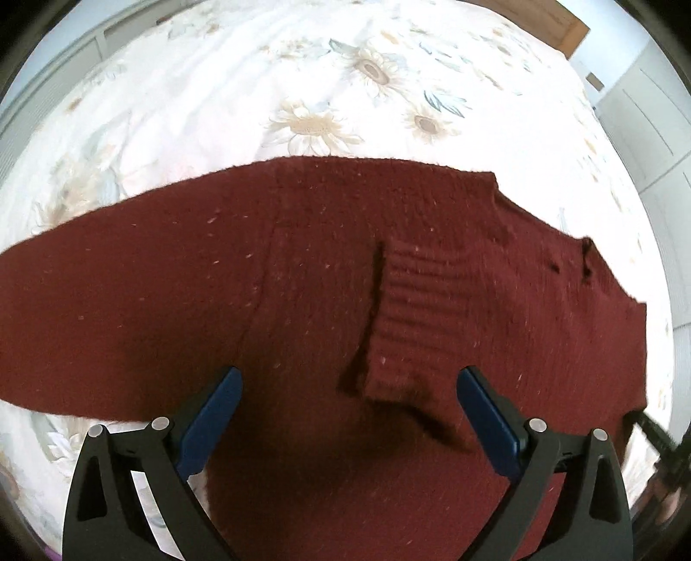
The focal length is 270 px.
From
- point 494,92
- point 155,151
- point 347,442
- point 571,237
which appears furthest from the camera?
point 494,92

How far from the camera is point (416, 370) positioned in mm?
159

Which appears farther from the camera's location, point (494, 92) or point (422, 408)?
point (494, 92)

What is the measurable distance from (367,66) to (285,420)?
413 mm

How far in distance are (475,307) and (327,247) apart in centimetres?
11.2

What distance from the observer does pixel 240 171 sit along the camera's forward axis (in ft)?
0.572

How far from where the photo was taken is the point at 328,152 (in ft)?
0.675

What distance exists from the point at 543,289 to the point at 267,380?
0.241 m

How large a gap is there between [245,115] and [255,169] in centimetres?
9.2

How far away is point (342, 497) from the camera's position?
0.130m

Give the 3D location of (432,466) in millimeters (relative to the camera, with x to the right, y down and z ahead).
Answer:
(58, 120, 145)

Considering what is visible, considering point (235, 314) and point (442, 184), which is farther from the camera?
point (442, 184)

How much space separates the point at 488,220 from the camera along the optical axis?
0.199 metres

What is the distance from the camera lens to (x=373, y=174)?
189mm

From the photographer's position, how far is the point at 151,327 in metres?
0.136

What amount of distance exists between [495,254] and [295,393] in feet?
0.596

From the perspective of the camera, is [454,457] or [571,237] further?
[571,237]

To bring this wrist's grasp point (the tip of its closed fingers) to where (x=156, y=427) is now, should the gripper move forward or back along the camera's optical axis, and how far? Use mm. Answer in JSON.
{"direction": "back", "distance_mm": 70}

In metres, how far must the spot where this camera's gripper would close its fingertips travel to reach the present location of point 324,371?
0.029

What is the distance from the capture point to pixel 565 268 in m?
0.214

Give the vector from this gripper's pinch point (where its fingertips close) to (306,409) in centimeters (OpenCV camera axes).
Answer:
(-2.4, 3.5, 1.4)

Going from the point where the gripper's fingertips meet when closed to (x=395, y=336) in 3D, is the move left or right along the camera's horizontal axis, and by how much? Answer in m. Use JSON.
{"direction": "right", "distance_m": 0.030}

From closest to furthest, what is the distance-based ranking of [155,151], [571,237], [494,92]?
[155,151], [571,237], [494,92]

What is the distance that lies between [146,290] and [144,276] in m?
0.011

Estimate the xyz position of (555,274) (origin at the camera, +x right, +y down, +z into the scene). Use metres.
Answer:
(0.209, -0.016, 0.208)

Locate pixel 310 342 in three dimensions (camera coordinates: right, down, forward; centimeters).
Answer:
(-2.2, 3.1, 15.4)

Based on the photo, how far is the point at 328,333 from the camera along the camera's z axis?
0.517 feet
